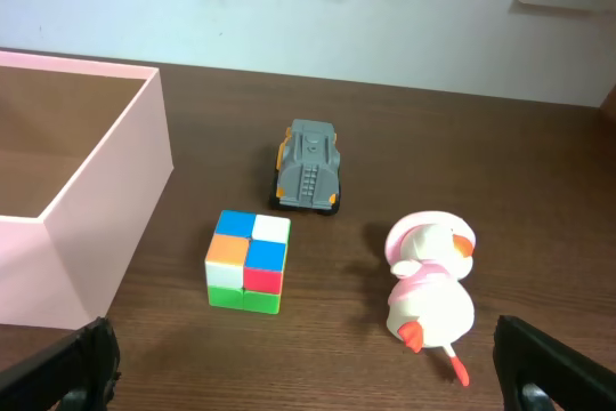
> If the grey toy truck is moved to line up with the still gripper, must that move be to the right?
no
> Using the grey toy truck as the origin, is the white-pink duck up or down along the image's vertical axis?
down
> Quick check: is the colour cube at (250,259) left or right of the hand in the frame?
left
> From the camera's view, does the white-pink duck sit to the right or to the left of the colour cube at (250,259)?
right
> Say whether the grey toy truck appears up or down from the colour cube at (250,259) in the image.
up
